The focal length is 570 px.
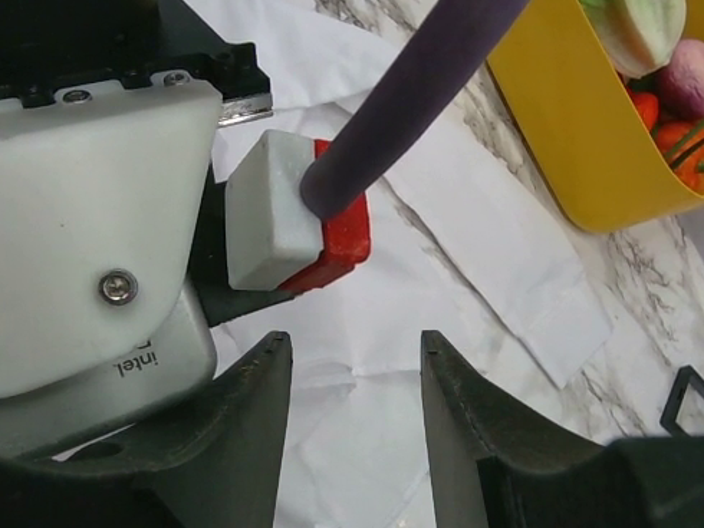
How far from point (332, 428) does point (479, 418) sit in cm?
28.3

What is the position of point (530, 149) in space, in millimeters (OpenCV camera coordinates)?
(167, -107, 521)

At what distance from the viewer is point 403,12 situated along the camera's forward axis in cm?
51.0

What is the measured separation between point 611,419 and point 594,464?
18.91 inches

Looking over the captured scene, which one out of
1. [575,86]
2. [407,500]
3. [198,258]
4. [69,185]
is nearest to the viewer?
[69,185]

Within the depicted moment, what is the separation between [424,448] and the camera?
38.0 centimetres

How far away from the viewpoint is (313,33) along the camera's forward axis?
412 millimetres

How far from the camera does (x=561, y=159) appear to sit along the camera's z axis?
48.6 cm

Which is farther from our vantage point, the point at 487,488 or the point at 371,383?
the point at 371,383

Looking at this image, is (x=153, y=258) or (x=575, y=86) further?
(x=575, y=86)

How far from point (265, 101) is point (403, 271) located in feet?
0.863

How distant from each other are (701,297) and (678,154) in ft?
0.531

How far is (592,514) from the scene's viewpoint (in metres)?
0.039

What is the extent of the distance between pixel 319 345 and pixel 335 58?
20.8 centimetres

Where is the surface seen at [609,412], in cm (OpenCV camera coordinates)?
(21.7, 12.5, 46.1)

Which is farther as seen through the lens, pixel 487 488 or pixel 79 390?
pixel 79 390

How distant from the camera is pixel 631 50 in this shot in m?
0.467

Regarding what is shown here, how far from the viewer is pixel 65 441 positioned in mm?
84

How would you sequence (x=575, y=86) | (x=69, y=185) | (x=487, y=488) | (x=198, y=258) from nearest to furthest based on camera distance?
(x=487, y=488) → (x=69, y=185) → (x=198, y=258) → (x=575, y=86)

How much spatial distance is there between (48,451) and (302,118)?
341mm

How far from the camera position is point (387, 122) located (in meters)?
0.089

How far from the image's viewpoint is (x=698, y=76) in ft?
1.606

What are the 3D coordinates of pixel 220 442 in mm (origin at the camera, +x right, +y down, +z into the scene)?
(-20, 27, 85)
